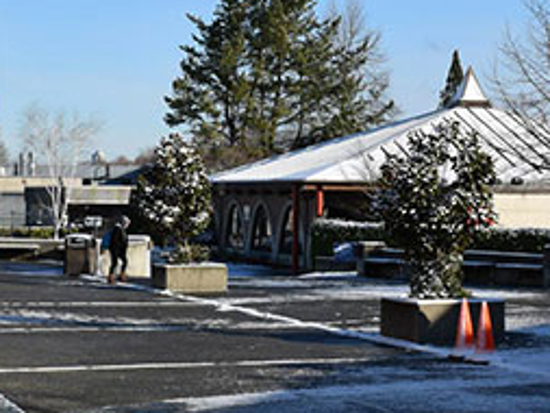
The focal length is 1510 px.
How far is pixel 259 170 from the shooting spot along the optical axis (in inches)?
1768

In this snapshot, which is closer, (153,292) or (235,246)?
(153,292)

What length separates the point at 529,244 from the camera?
119 feet

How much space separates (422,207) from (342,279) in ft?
48.2

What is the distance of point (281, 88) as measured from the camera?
75460 mm

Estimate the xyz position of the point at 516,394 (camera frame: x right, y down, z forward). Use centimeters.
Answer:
(203, 158, 1266)

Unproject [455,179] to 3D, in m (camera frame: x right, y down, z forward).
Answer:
(2.26, -0.34, 18.96)

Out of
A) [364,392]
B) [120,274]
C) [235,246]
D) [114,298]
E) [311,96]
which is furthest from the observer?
[311,96]

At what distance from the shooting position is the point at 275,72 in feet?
248

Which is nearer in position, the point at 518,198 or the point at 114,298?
the point at 114,298

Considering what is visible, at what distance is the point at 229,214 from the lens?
159ft

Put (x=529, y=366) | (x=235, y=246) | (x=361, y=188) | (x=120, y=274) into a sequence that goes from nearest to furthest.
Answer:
(x=529, y=366), (x=120, y=274), (x=361, y=188), (x=235, y=246)

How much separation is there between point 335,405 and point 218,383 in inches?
67.3

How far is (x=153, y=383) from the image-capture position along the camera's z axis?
13138 millimetres

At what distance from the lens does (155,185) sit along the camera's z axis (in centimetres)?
3098

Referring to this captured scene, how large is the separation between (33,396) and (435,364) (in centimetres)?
477

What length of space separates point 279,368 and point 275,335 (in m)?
3.72

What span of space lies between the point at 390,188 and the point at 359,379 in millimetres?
5807

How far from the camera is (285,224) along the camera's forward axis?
147 ft

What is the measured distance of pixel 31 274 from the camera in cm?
3401

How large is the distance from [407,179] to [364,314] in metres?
4.08

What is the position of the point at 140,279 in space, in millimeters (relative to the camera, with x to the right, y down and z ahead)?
(-2869, 1554, 32324)

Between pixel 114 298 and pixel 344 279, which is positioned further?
pixel 344 279
